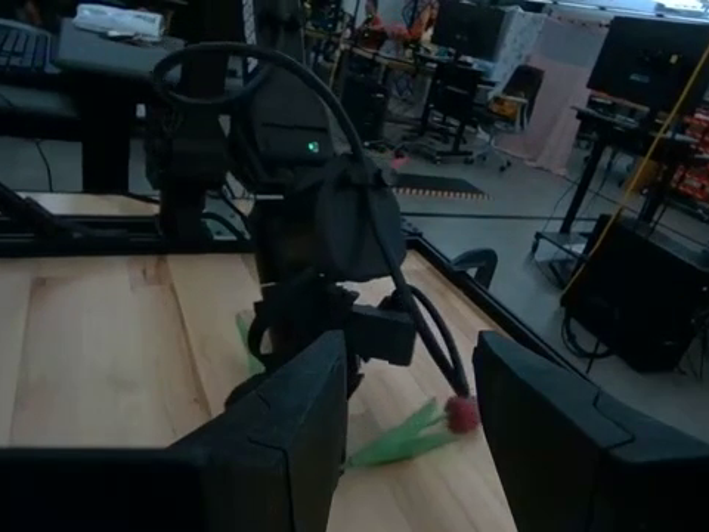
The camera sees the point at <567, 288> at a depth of 96.3 inches.
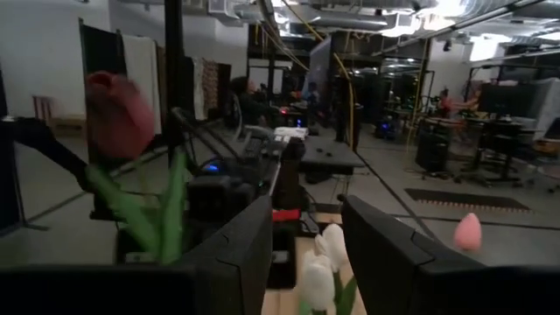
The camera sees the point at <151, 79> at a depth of 148.3 inches.
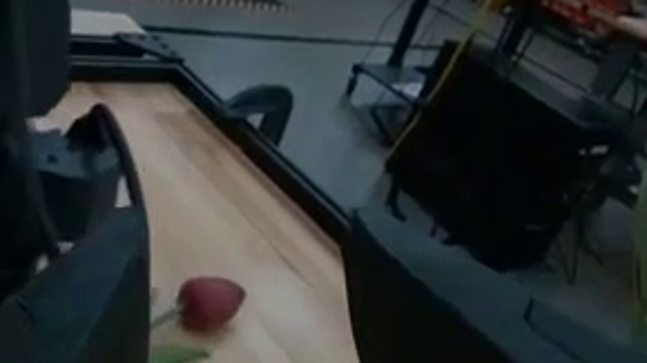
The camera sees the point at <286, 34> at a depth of 145.1 inches.
